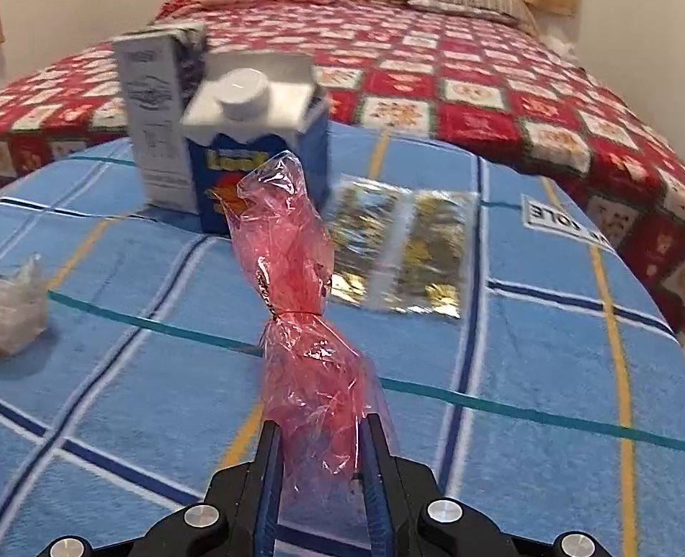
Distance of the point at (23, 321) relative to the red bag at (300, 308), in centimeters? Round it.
16 cm
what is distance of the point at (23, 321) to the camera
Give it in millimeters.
191 mm
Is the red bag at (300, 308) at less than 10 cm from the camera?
nope
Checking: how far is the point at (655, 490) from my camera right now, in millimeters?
139 mm
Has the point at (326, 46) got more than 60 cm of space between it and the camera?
yep
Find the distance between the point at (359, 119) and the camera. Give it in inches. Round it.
19 in
